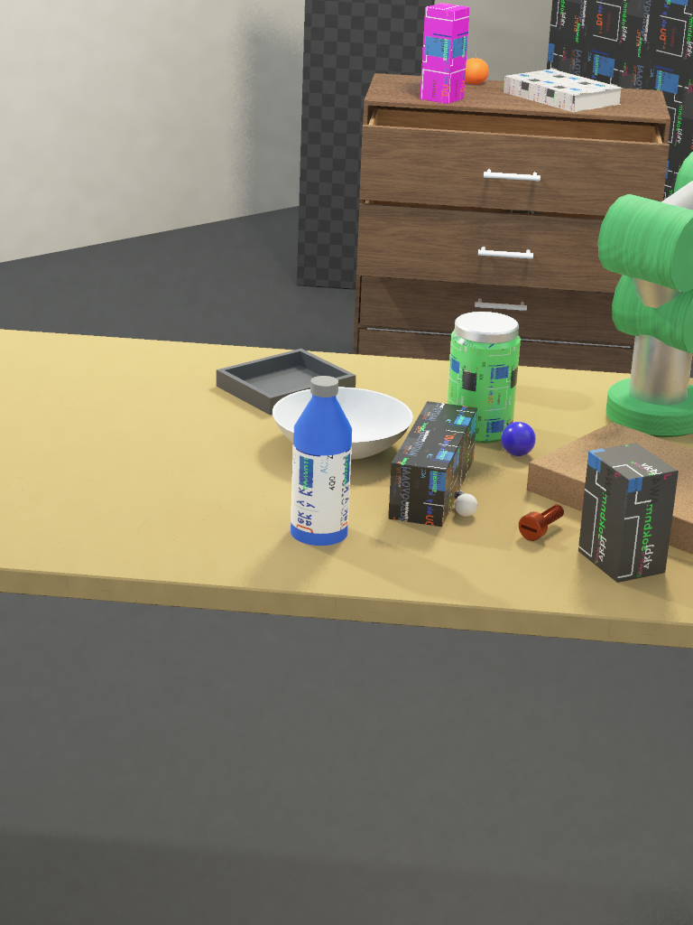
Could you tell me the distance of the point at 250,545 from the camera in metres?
1.944

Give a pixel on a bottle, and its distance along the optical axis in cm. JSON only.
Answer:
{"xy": [321, 468], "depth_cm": 191.0}

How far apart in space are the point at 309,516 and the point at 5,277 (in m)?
3.387

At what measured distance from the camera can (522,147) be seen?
3532mm

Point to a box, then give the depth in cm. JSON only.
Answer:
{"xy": [627, 511], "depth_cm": 186.3}

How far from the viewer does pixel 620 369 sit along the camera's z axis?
3.876 m

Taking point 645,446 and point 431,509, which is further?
point 645,446

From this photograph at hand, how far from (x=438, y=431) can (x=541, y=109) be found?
178.7 cm

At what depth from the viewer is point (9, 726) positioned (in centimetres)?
300.5

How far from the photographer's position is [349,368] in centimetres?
244.1

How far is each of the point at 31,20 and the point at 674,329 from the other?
3.319m

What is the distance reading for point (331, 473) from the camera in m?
1.915

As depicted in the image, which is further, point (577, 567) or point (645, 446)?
point (645, 446)

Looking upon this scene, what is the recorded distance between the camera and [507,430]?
85.64 inches

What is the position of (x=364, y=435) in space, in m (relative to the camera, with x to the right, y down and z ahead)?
(0.023, -0.034, 2.220)

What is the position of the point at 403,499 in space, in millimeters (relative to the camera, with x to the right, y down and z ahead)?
(65, 42, 2001)

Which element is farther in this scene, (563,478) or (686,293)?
(686,293)

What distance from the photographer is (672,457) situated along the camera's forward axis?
6.937 ft

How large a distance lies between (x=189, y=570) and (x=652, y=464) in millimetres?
509
